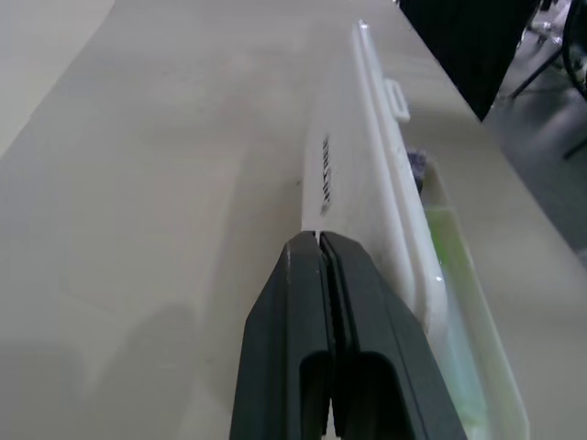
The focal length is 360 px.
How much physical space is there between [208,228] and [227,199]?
1.05 inches

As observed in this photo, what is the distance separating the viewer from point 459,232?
0.216 meters

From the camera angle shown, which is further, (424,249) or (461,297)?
(461,297)

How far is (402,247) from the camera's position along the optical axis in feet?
0.305

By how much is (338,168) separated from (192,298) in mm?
95

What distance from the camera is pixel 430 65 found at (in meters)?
0.407

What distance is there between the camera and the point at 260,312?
0.066 meters

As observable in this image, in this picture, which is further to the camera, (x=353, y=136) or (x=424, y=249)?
(x=353, y=136)

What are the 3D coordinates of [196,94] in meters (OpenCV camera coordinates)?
(-0.084, -0.111, 0.314)

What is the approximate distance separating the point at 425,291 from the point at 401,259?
0.011 m

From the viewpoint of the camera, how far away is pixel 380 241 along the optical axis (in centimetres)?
10.1

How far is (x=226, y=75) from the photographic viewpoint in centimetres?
34.4

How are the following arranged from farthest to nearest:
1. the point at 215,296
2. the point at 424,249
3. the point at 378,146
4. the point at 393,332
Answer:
the point at 215,296
the point at 378,146
the point at 424,249
the point at 393,332

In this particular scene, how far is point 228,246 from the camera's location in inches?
7.96

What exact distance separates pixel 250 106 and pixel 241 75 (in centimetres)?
5.8

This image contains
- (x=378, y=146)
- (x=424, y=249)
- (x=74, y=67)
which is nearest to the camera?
(x=424, y=249)

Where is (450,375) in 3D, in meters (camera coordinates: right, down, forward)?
(0.067, 0.065, 0.154)

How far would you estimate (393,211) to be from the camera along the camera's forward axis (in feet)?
0.334

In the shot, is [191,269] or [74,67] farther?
[74,67]

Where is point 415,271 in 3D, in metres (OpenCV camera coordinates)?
(0.029, 0.012, 0.086)

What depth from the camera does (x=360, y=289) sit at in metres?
0.071

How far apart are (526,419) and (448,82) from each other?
33.5cm

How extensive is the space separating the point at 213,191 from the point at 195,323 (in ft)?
0.306
